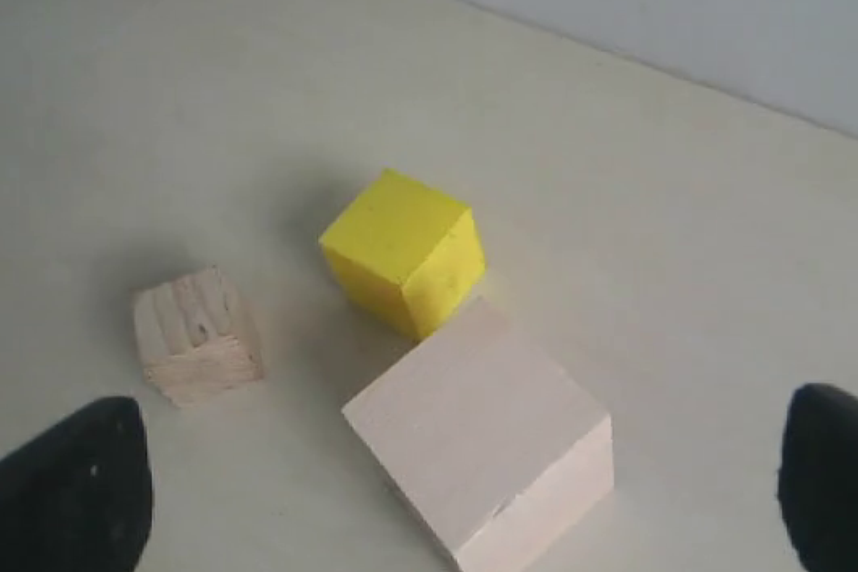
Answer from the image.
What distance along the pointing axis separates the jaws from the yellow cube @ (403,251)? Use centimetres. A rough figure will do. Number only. 27
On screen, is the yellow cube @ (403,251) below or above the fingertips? above
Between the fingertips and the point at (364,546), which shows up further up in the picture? the fingertips
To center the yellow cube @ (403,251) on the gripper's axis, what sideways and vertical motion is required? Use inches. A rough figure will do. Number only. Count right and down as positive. [-1, 3]
